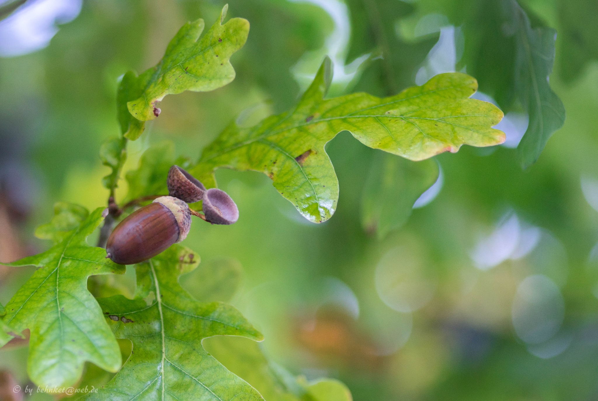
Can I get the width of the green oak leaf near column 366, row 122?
5.0 cm
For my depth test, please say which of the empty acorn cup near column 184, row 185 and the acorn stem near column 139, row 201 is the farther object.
the acorn stem
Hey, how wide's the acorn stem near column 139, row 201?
0.2 cm
